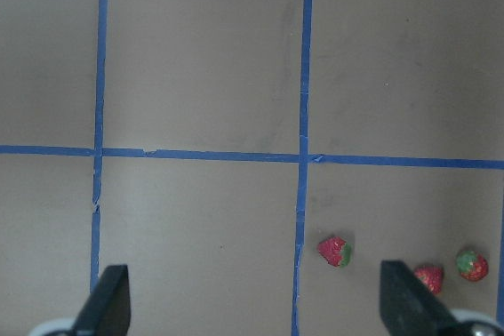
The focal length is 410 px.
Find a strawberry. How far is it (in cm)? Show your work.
Position in the image: (335, 249)
Edge pixels: (327, 260), (345, 242)
Apparent size = sqrt((345 - 327)**2 + (260 - 242)**2) = 25 px
Physical size ~ 2.9 cm
Distance from the camera = focal length * physical size / apparent size = 410 * 2.9 / 25 = 47.6 cm
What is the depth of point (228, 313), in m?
0.492
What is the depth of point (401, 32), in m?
0.471
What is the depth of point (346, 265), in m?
0.460
